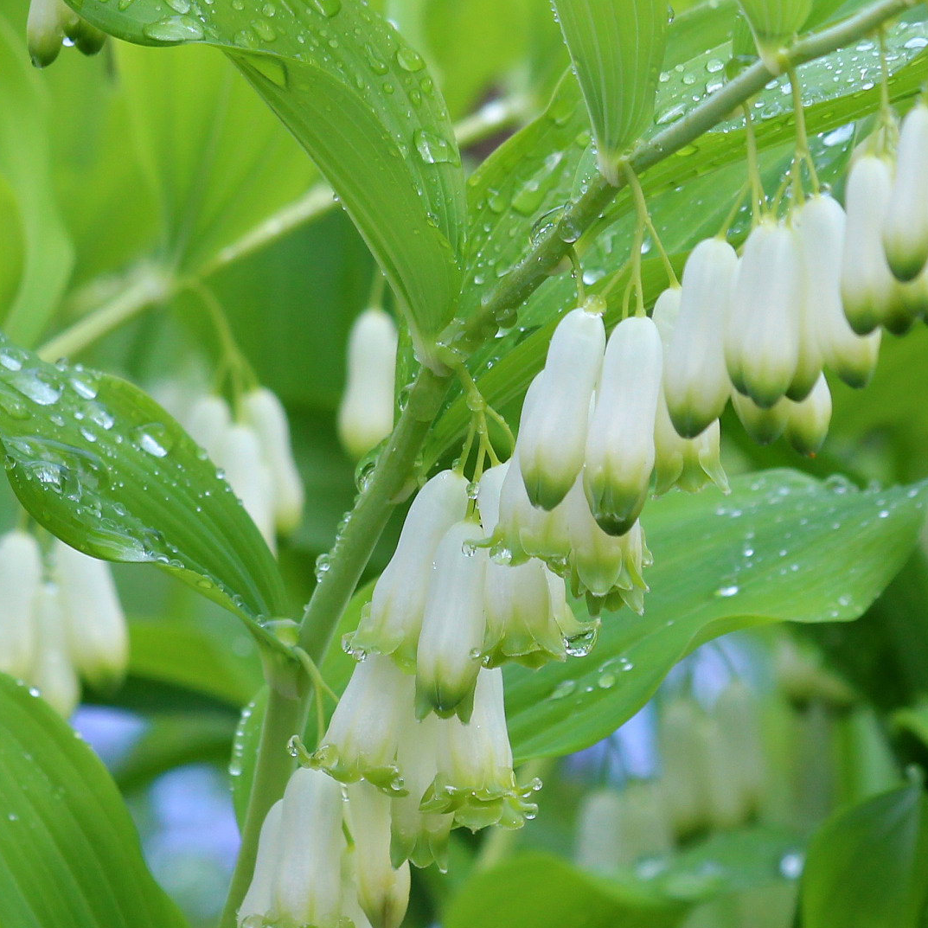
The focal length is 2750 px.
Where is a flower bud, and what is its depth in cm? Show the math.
Position in the image: (624, 425)
Opposite edges: (611, 532), (637, 318)
Size in the image = √((637 − 611)² + (532 − 318)²) = 216 px
True size ≈ 1.8 cm
Depth = focal length × true size ÷ size in the image = 2750 × 1.8 ÷ 216 = 22.9 cm
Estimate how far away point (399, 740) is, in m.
0.248
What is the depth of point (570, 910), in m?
0.339
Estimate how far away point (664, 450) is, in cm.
23.6
